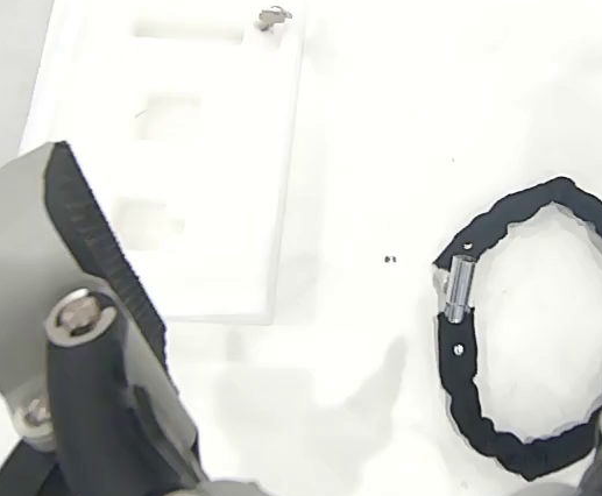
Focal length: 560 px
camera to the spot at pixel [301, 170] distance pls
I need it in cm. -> Roughly 47.9 cm.
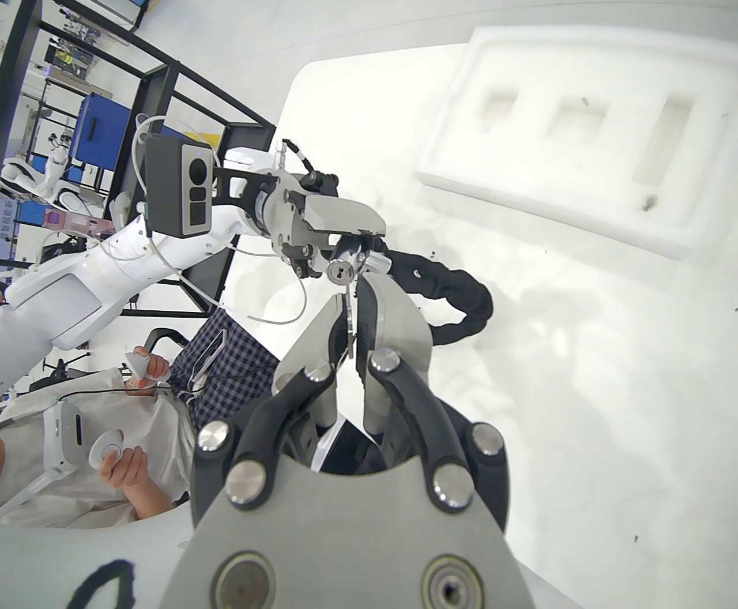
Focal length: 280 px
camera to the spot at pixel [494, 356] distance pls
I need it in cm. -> Roughly 33.4 cm.
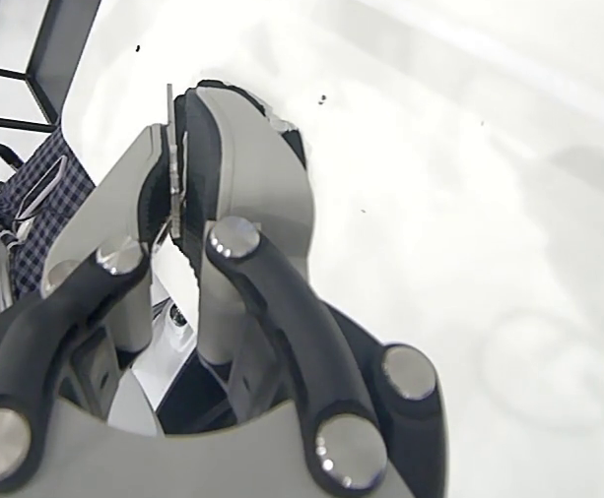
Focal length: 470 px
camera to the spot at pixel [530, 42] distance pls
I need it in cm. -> Roughly 29.7 cm.
